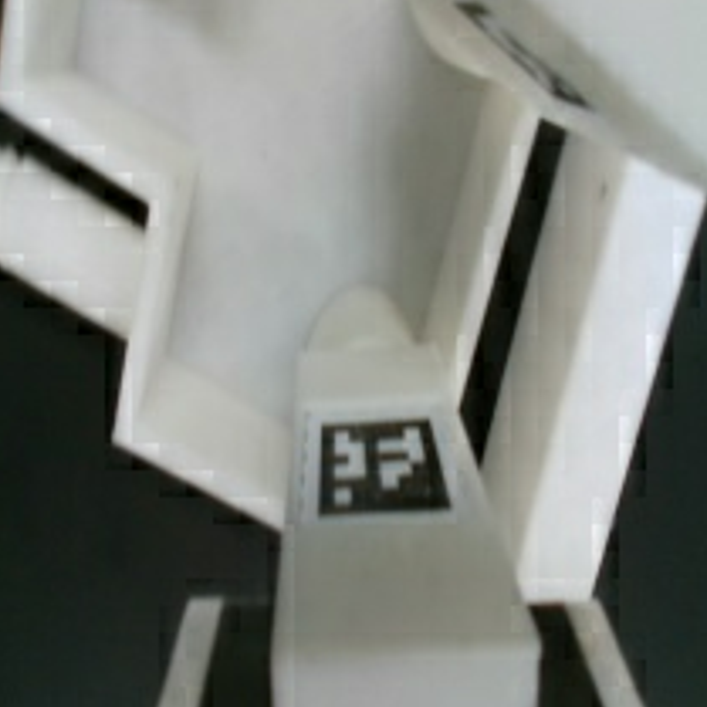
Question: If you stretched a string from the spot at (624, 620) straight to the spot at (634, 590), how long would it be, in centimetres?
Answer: 0.6 centimetres.

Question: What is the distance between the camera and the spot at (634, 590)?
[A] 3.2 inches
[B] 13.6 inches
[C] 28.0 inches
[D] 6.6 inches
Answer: D

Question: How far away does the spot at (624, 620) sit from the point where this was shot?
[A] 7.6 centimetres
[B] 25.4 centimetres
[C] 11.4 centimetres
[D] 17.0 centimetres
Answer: D

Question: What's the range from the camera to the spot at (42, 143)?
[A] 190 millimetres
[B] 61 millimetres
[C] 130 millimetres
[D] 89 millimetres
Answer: C

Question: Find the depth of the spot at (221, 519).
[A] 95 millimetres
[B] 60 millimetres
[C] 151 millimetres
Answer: C

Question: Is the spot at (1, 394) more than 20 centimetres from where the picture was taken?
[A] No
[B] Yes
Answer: A

